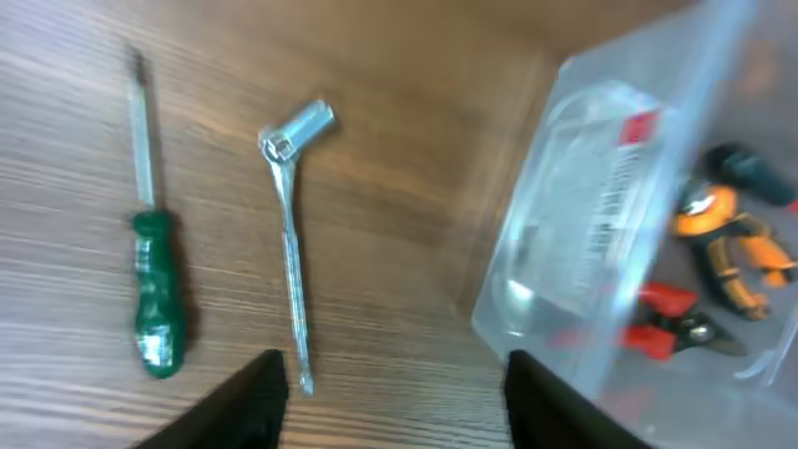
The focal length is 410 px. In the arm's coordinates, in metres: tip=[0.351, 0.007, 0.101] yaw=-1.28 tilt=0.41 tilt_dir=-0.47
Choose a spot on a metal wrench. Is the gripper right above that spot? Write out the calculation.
Metal wrench: pixel (283, 141)
Spot straight below the gripper: (332, 257)
Error right in the picture ≈ -0.022 m
Error up in the picture ≈ 0.056 m
Picture right, in the arm's axes = (cos(yaw), sin(yaw)) = (cos(-1.28), sin(-1.28)) = (0.287, -0.958)
Picture up, in the arm's axes = (-sin(yaw), cos(yaw)) = (0.958, 0.287)
Move = error right × picture right + error up × picture up = -0.022 × (0.287, -0.958) + 0.056 × (0.958, 0.287) = (0.047, 0.037) m
Target = tip + move = (0.351, 0.007) + (0.047, 0.037) = (0.398, 0.044) m
Distance to move = √(0.047² + 0.037²) = 0.060 m
Lined up (within 0.02 m)? 0.060 ≥ 0.02, so no
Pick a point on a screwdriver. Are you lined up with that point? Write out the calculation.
Screwdriver: pixel (162, 309)
Spot straight below the gripper: (332, 257)
Error right in the picture ≈ -0.073 m
Error up in the picture ≈ -0.015 m
Picture right, in the arm's axes = (cos(yaw), sin(yaw)) = (cos(-1.28), sin(-1.28)) = (0.287, -0.958)
Picture up, in the arm's axes = (-sin(yaw), cos(yaw)) = (0.958, 0.287)
Move = error right × picture right + error up × picture up = -0.073 × (0.287, -0.958) + (-0.015) × (0.958, 0.287) = (-0.035, 0.066) m
Target = tip + move = (0.351, 0.007) + (-0.035, 0.066) = (0.316, 0.073) m
Distance to move = √((-0.035)² + 0.066²) = 0.075 m
Lined up (within 0.02 m)? 0.075 ≥ 0.02, so no
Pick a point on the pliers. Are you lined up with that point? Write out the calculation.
Pliers: pixel (711, 223)
Spot straight below the gripper: (332, 257)
Error right in the picture ≈ 0.232 m
Error up in the picture ≈ 0.012 m
Picture right, in the arm's axes = (cos(yaw), sin(yaw)) = (cos(-1.28), sin(-1.28)) = (0.287, -0.958)
Picture up, in the arm's axes = (-sin(yaw), cos(yaw)) = (0.958, 0.287)
Move = error right × picture right + error up × picture up = 0.232 × (0.287, -0.958) + 0.012 × (0.958, 0.287) = (0.078, -0.219) m
Target = tip + move = (0.351, 0.007) + (0.078, -0.219) = (0.429, -0.212) m
Distance to move = √(0.078² + (-0.219)²) = 0.232 m
Lined up (within 0.02 m)? 0.232 ≥ 0.02, so no
